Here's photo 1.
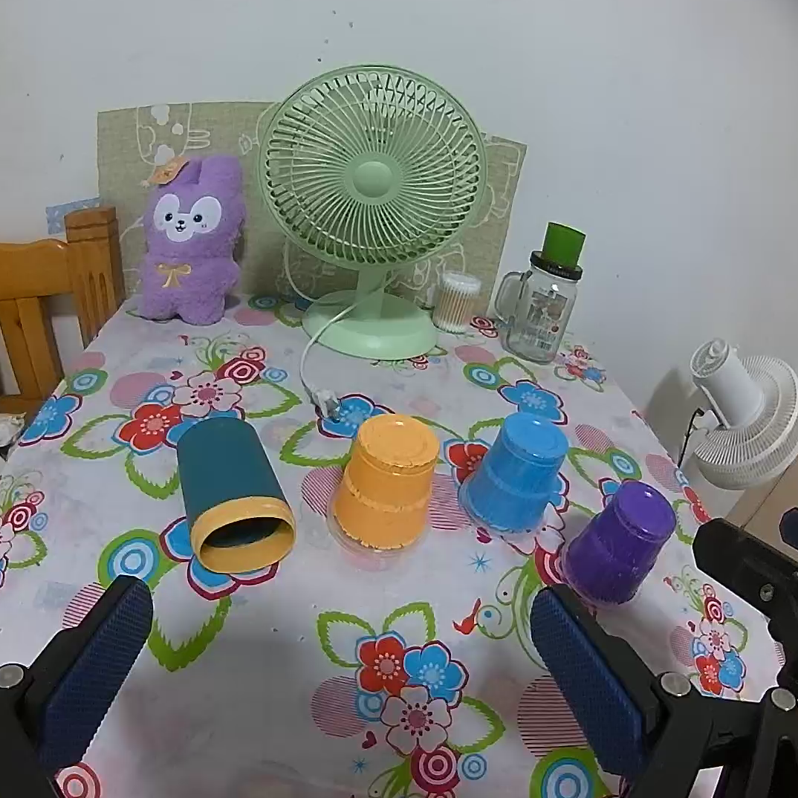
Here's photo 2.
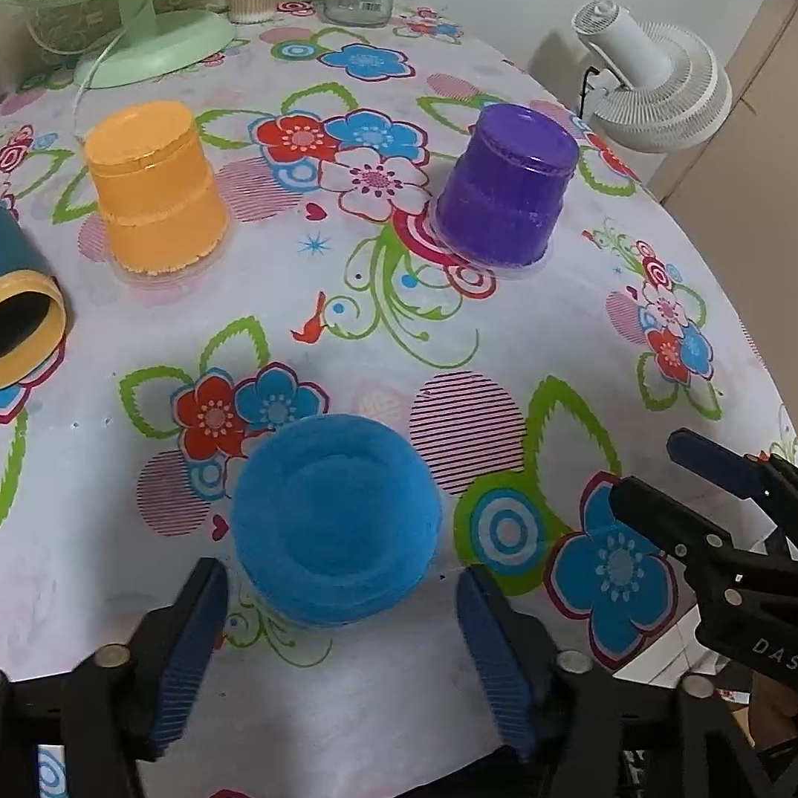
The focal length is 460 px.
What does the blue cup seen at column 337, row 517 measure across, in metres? Roughly 0.05 m
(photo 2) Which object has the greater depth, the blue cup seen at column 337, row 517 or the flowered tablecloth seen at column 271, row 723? The flowered tablecloth
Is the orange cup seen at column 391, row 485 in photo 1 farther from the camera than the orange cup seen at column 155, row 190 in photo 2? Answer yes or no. Yes
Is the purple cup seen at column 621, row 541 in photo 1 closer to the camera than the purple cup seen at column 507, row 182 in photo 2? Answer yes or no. No
